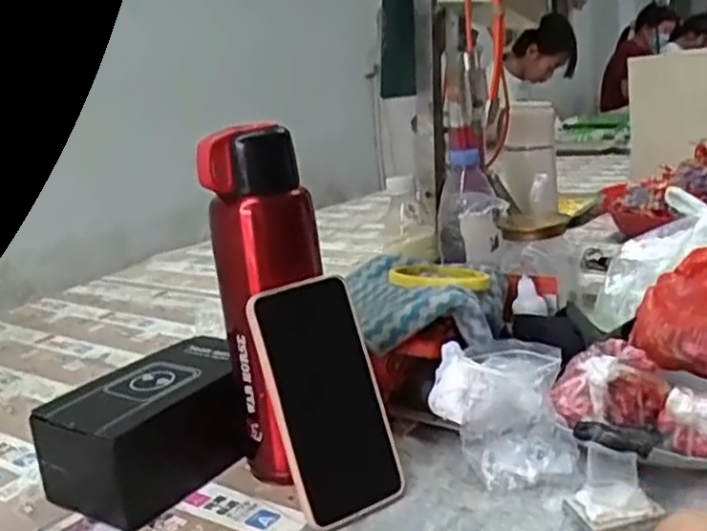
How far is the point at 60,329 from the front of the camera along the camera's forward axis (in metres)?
0.971

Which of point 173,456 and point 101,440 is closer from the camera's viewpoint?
point 101,440

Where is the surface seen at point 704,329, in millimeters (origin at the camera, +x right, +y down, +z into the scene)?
(275, 51, 581)

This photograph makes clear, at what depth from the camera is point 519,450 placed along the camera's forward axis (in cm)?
53.0

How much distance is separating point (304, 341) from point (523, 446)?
0.176m

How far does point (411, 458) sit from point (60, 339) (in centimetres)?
55.1

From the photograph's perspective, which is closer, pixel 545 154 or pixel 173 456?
pixel 173 456

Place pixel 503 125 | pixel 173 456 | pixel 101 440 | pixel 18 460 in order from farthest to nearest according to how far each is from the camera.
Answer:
pixel 503 125 > pixel 18 460 > pixel 173 456 > pixel 101 440

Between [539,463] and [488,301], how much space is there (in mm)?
187

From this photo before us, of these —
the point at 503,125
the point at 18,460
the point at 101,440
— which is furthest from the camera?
the point at 503,125

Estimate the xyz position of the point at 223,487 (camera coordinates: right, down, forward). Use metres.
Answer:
(-0.098, 0.167, 0.559)

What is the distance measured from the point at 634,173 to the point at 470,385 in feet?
4.316

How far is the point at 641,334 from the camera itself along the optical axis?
0.611m

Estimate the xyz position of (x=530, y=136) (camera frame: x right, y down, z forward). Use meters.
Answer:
(0.231, -0.169, 0.968)

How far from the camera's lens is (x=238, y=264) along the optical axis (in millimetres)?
531

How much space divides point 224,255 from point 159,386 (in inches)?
4.80

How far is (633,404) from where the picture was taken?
0.542m

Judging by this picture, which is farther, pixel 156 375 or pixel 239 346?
pixel 156 375

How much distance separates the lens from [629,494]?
478mm

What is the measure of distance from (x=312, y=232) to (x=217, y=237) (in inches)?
2.71

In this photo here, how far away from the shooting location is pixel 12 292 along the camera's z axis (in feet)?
7.130

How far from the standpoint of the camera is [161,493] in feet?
1.764

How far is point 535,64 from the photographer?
2448 mm
